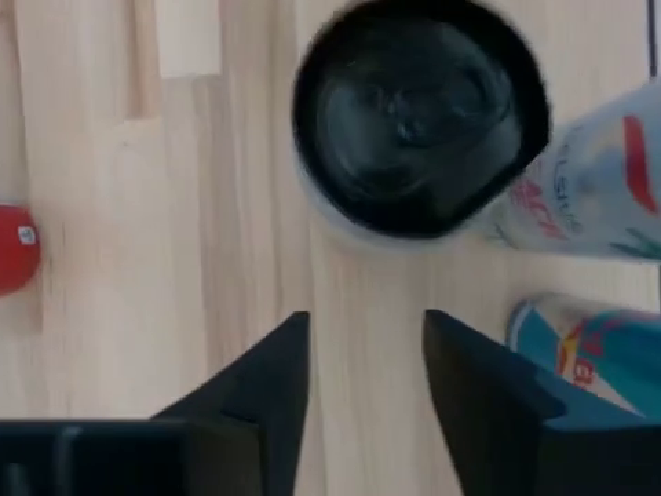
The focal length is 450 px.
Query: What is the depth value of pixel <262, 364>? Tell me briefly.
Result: Maybe 7.5cm.
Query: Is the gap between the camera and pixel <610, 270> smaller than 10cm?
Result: no
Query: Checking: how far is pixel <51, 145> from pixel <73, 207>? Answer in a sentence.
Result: The distance is about 4.3cm.
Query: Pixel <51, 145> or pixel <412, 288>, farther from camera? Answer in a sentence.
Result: My answer is pixel <51, 145>.
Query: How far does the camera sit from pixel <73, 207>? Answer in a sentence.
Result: I'd say 29.5cm.
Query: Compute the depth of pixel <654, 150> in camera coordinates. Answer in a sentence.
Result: It's 10.7cm away.
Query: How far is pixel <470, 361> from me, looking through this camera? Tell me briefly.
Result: 7.8cm or so.
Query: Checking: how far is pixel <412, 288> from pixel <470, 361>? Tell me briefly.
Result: 17.4cm or so.
